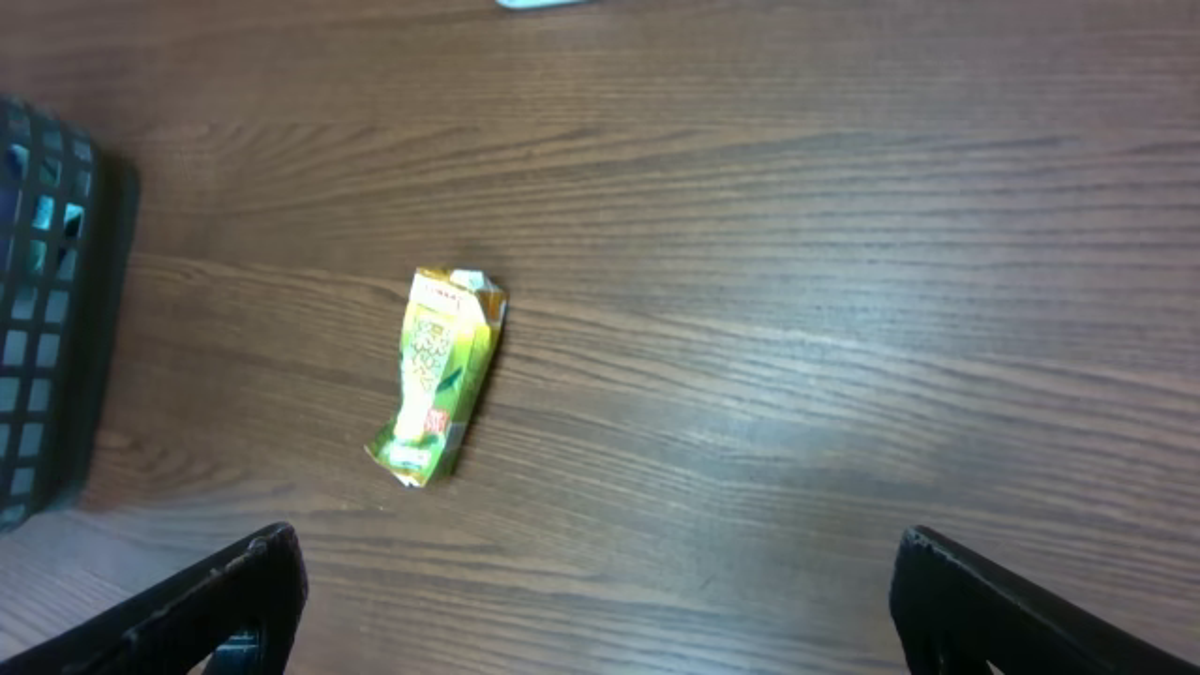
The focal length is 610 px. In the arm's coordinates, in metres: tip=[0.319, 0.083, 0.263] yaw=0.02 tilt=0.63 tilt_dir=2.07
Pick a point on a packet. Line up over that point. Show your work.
Packet: pixel (435, 375)
Spot straight below the gripper: (744, 449)
Error right in the picture ≈ -0.183 m
Error up in the picture ≈ 0.043 m
Picture right, in the arm's axes = (cos(yaw), sin(yaw)) = (cos(0.02), sin(0.02)) = (1.000, 0.020)
Picture up, in the arm's axes = (-sin(yaw), cos(yaw)) = (-0.020, 1.000)
Move = error right × picture right + error up × picture up = -0.183 × (1.000, 0.020) + 0.043 × (-0.020, 1.000) = (-0.184, 0.039) m
New position = tip + move = (0.319, 0.083) + (-0.184, 0.039) = (0.135, 0.122) m
Distance to move = √((-0.184)² + 0.039²) = 0.188 m
Already lined up (within 0.02 m)? 0.188 ≥ 0.02, so no
